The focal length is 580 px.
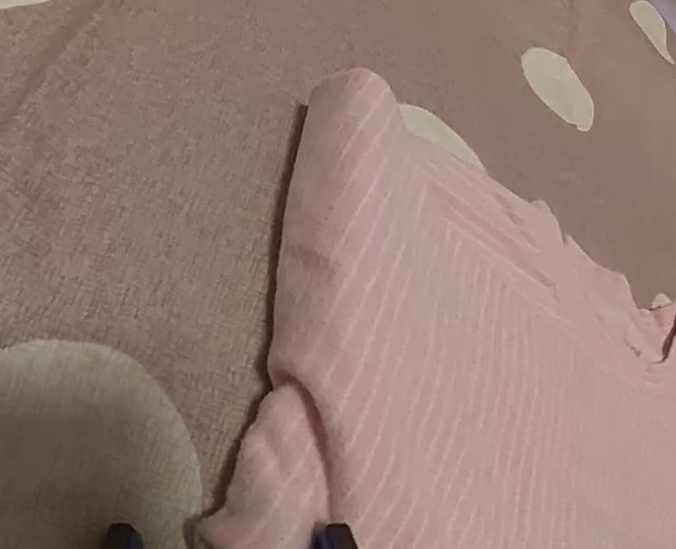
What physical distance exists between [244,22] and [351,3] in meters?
0.080

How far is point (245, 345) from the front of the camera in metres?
0.142

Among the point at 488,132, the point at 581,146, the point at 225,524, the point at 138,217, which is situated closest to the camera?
the point at 225,524

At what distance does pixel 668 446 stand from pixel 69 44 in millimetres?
304

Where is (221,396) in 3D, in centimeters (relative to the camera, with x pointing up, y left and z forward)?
(-2.9, 2.8, 13.2)

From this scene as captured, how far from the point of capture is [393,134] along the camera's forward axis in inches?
7.07

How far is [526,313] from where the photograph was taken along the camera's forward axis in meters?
0.216

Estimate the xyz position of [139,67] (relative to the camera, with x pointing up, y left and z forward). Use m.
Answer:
(0.070, 0.061, 0.172)

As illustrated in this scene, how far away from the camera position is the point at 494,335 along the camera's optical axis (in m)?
0.197

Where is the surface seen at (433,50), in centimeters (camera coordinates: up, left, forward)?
(12.2, -5.4, 29.1)

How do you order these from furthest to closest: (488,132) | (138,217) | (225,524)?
(488,132) > (138,217) > (225,524)

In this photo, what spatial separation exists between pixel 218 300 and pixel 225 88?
8.3cm

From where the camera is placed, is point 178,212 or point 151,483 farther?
point 178,212

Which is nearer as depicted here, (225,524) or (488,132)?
(225,524)

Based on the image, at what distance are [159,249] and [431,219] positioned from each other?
96 mm

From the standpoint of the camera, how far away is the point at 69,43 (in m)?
0.163

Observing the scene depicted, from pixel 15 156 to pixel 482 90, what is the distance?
0.244 metres

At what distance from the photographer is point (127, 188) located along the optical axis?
146 millimetres

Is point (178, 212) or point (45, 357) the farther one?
point (178, 212)

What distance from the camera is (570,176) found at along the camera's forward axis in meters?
0.313

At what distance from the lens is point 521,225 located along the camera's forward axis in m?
0.245

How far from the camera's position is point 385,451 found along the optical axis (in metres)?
0.134

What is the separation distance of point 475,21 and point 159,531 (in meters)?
0.346
